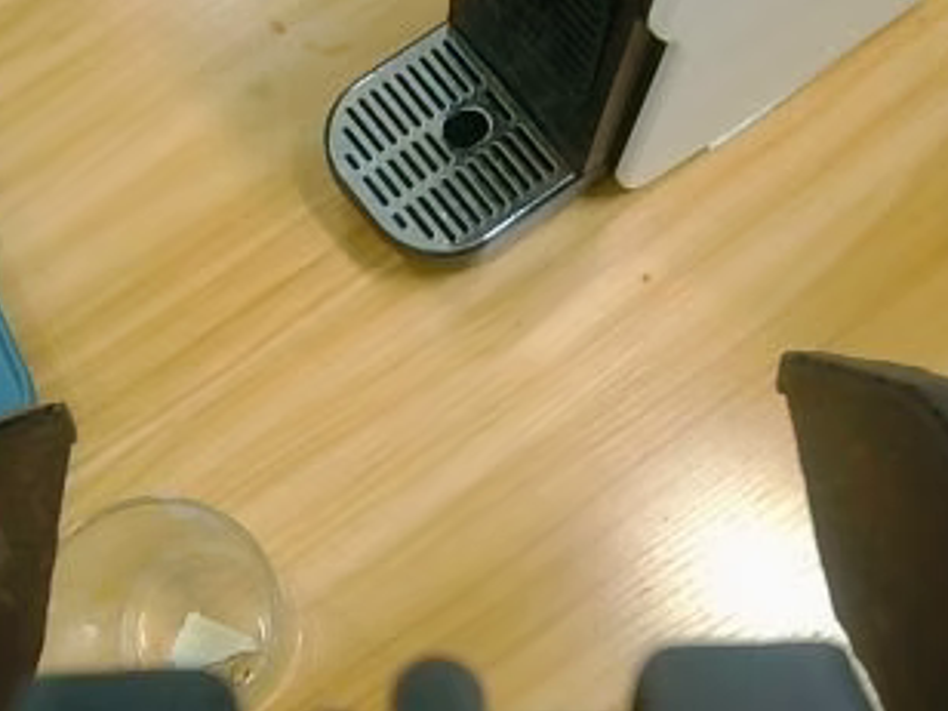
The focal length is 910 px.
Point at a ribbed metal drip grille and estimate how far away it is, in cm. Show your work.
Position in the image: (435, 198)
Edges: (370, 75), (502, 229)
Size in pixels = sqrt((502 - 370)**2 + (229 - 75)**2) = 203 px
Actual size ~ 8.1 cm
Distance from the camera = focal length * actual size / size in pixels = 910 * 8.1 / 203 = 36.3 cm
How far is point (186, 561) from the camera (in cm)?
34.1
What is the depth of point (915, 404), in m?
0.092
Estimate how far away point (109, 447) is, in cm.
35.0
